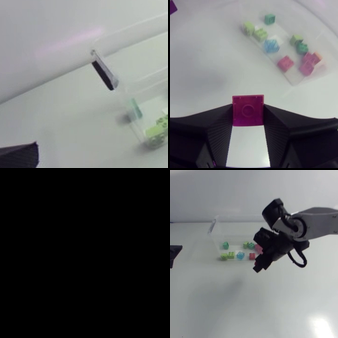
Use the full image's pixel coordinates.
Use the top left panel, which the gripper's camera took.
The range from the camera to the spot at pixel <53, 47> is 71.1 centimetres.
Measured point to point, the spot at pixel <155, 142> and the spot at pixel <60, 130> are 23.5 centimetres apart.
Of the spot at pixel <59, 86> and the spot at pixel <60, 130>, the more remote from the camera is the spot at pixel <59, 86>.
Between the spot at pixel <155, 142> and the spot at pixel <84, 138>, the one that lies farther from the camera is the spot at pixel <84, 138>.
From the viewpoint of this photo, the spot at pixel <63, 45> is 71.6 centimetres away.
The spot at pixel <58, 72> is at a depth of 75.5 centimetres.
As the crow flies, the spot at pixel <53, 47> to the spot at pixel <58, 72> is 9.0 centimetres.
